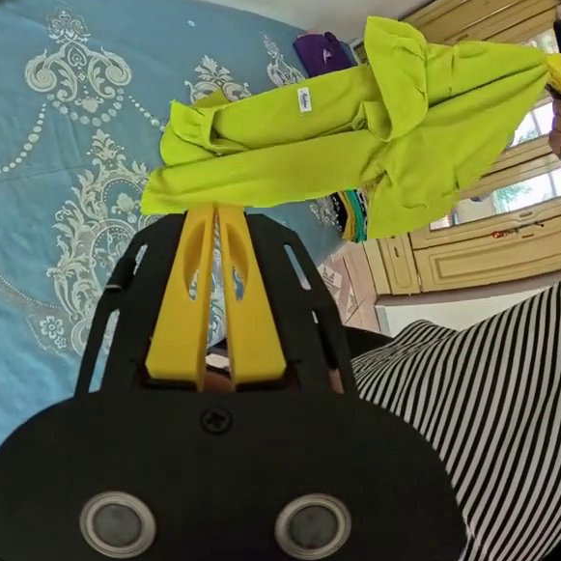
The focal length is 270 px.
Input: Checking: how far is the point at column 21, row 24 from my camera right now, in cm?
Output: It's roughly 21.4 cm from the lens.
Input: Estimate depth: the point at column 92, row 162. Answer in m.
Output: Approximately 0.402 m.
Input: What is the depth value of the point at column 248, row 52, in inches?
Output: Looks like 28.0 in.
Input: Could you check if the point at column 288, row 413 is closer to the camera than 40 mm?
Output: no
